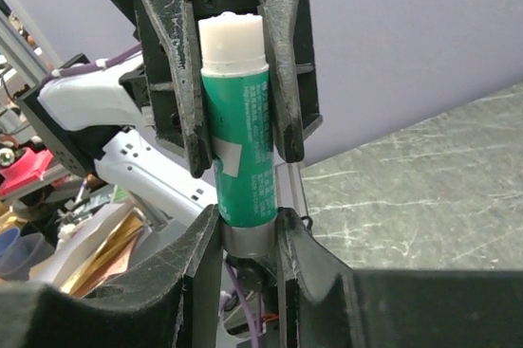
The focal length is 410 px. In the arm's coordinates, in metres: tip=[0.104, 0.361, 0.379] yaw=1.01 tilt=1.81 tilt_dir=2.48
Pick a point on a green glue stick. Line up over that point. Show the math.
Green glue stick: pixel (233, 33)
Where the gripper would land: (253, 215)
Error right in the image ≈ 0.024 m (measured in the arm's xy plane; from this camera angle, the point appears left of the landing spot)
Error up in the image ≈ -0.004 m
Image right, in the arm's axes = (cos(yaw), sin(yaw)) = (cos(1.01), sin(1.01)) = (0.532, 0.847)
Image up, in the arm's axes = (-sin(yaw), cos(yaw)) = (-0.847, 0.532)
Move = error right · image right + error up · image up = 0.024 · (0.532, 0.847) + (-0.004) · (-0.847, 0.532) = (0.016, 0.018) m
Goal = tip + move = (0.104, 0.361) + (0.016, 0.018) = (0.120, 0.379) m
Length of the move = √(0.016² + 0.018²) = 0.024 m
Lined up before moving (within 0.02 m)? 0.024 ≥ 0.02, so no
